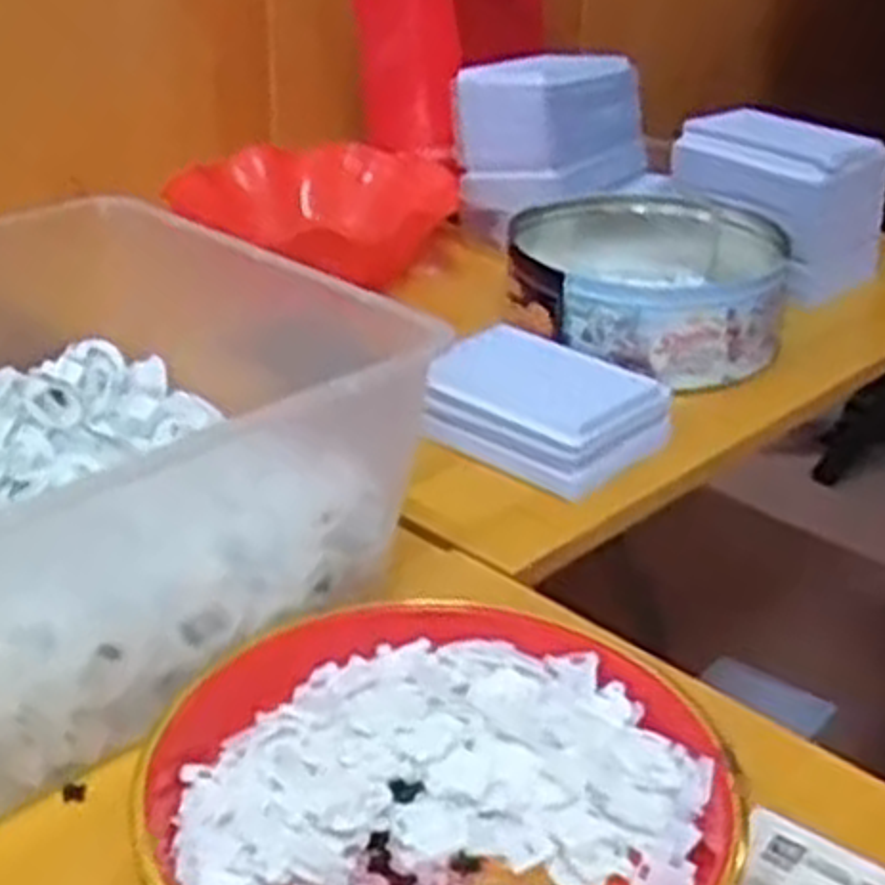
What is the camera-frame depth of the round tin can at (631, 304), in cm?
94.2
